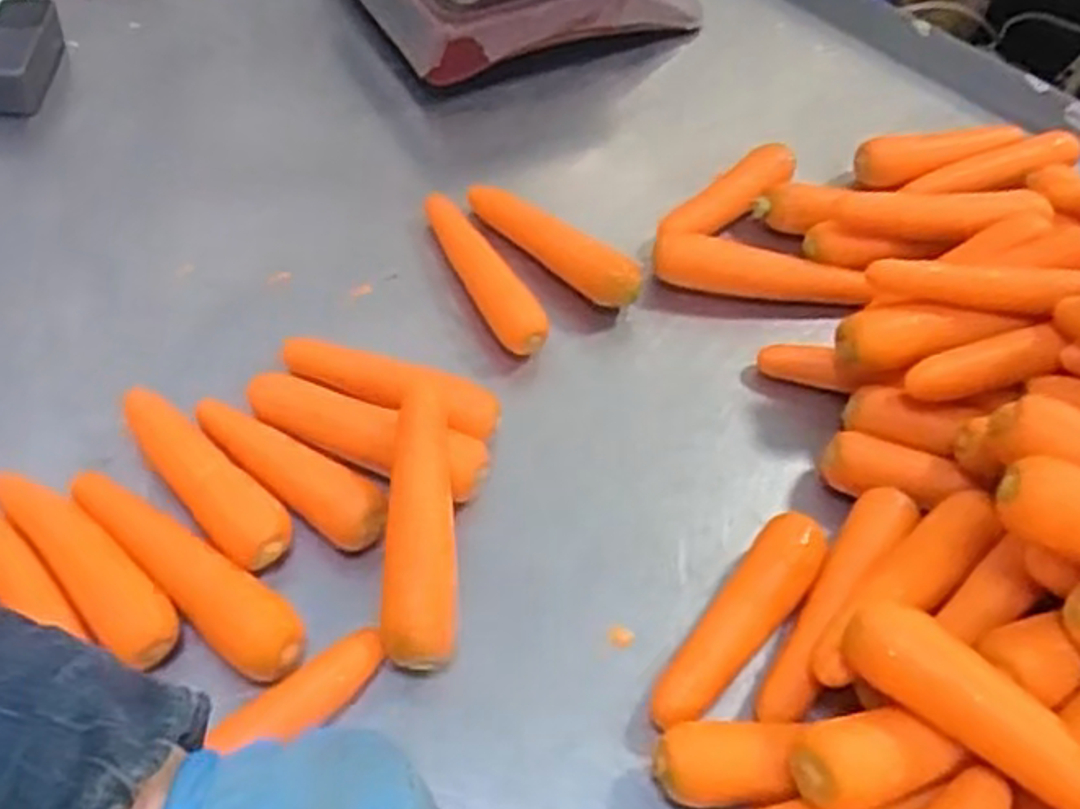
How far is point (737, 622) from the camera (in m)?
0.62
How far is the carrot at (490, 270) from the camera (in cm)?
82.8
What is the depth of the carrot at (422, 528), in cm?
67.6
